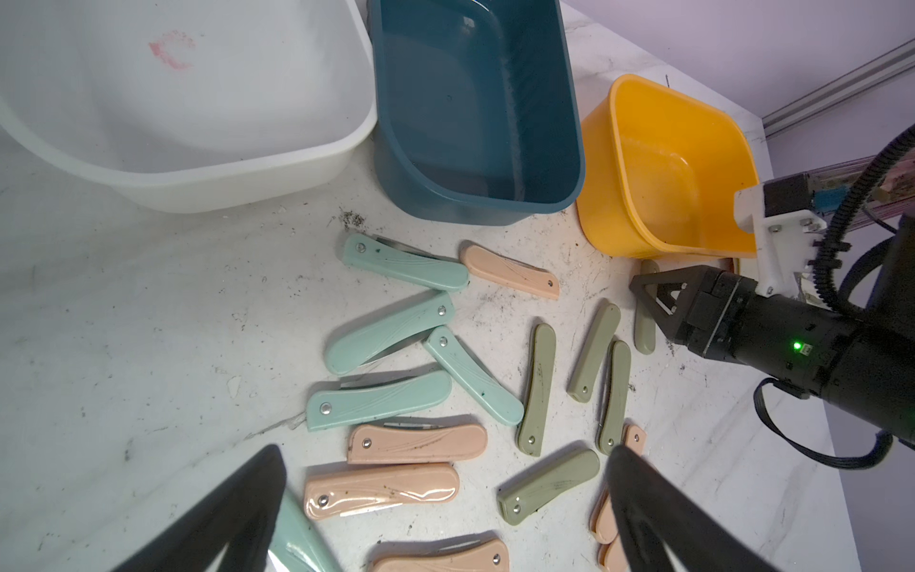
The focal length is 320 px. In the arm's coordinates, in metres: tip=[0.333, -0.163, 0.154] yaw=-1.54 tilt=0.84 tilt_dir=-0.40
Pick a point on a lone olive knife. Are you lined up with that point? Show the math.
Lone olive knife: pixel (644, 332)
Spot straight below the gripper: (367, 418)
Offset right in the picture ≈ 0.283 m
Offset up in the picture ≈ 0.064 m
Picture right, in the arm's axes = (cos(yaw), sin(yaw)) = (cos(-1.54), sin(-1.54)) = (0.031, -1.000)
Picture up, in the arm's axes = (-sin(yaw), cos(yaw)) = (1.000, 0.031)
Move = offset right × picture right + offset up × picture up = 0.283 × (0.031, -1.000) + 0.064 × (1.000, 0.031) = (0.073, -0.281) m
Goal = tip + move = (0.333, -0.163) + (0.073, -0.281) = (0.406, -0.444) m
Distance to move = √(0.073² + (-0.281)²) = 0.290 m
Lined up (within 0.02 m)? 0.290 ≥ 0.02, so no
